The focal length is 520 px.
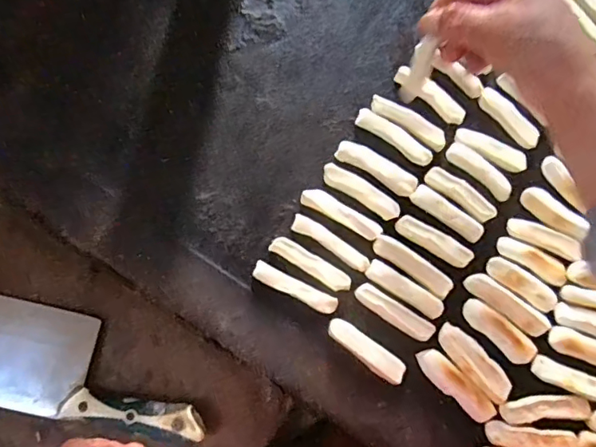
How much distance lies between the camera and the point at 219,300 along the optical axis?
1.476 feet

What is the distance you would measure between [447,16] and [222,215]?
0.240 meters

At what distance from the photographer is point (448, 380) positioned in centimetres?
42.5

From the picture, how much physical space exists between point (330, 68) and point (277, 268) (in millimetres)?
197

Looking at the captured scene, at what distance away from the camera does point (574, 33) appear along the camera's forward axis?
1.064 ft

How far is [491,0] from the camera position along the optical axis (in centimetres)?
36.4

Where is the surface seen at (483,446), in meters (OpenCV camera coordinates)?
(0.150, 0.181, 0.421)

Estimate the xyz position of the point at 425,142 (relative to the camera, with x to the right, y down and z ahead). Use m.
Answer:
(0.116, -0.074, 0.472)

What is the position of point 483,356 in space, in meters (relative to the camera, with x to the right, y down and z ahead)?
(0.153, 0.110, 0.429)

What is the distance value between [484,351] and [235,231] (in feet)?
0.766

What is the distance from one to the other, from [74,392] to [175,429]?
99mm

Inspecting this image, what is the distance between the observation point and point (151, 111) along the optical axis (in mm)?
474

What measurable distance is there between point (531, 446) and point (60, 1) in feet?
1.825

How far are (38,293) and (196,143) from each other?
209 millimetres

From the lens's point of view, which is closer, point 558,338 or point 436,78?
point 558,338

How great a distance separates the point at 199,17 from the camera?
0.492 metres

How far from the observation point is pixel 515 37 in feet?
1.088

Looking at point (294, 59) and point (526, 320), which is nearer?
point (526, 320)

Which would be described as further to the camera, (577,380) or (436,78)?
(436,78)

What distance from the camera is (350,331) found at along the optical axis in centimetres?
43.6

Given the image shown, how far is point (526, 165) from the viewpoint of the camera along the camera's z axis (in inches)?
18.29
